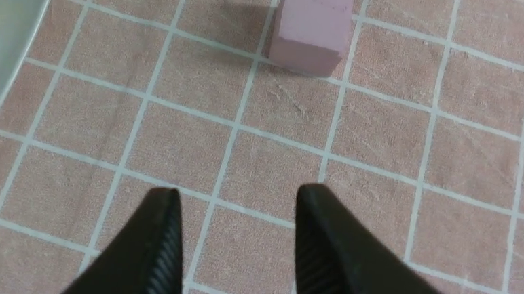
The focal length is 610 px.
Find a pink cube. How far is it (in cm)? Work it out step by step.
Pixel: (314, 12)
Edge pixels: (274, 20), (350, 36)
Span in the image = sqrt((350 - 274)^2 + (36 - 20)^2) = 78 px
Actual span ≈ 3.7 cm
Distance from the camera = focal length * actual span / span in the image = 610 * 3.7 / 78 = 28.9 cm
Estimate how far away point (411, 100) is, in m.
0.323
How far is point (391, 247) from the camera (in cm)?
29.5
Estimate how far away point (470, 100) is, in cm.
32.6
